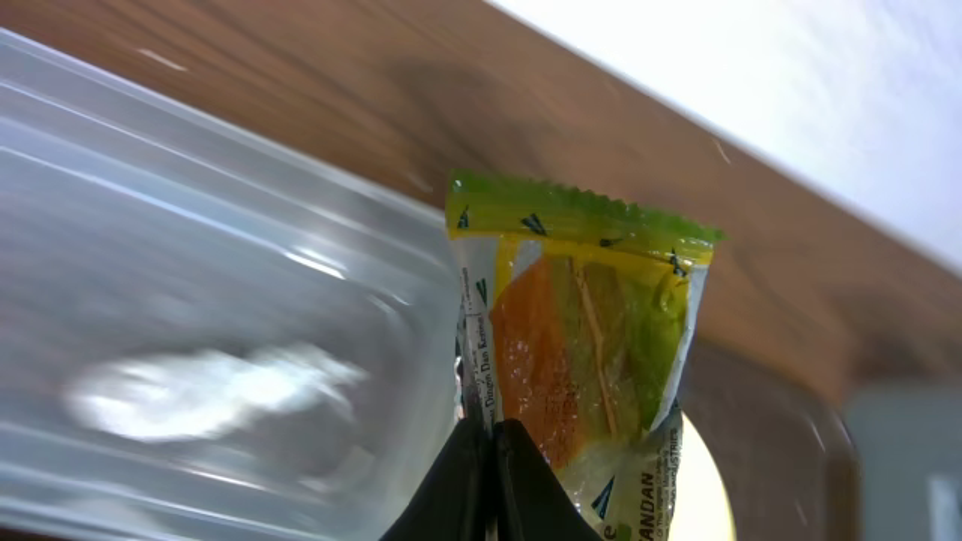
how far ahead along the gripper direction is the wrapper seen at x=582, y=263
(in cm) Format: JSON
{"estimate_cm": 3.4}
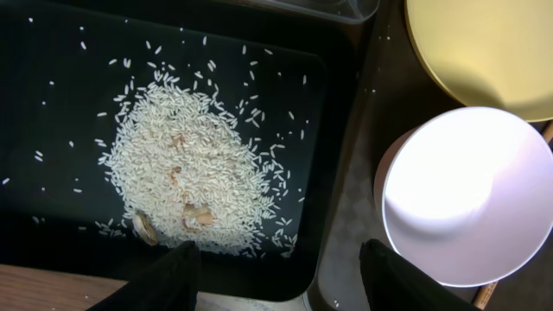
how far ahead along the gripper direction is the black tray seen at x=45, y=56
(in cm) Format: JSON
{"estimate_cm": 14.4}
